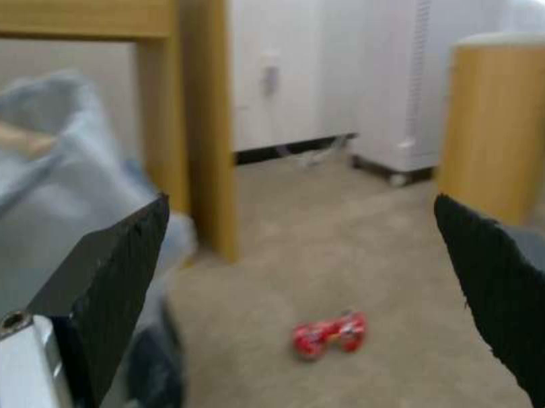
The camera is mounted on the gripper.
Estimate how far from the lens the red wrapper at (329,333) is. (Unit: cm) Estimated at 58.8 centimetres.
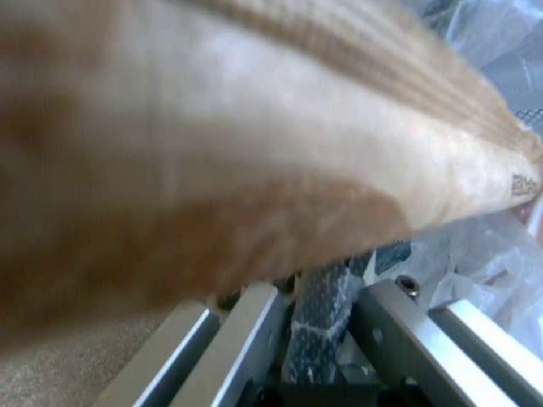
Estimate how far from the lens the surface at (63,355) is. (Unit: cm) Estimated at 29.5 centimetres.
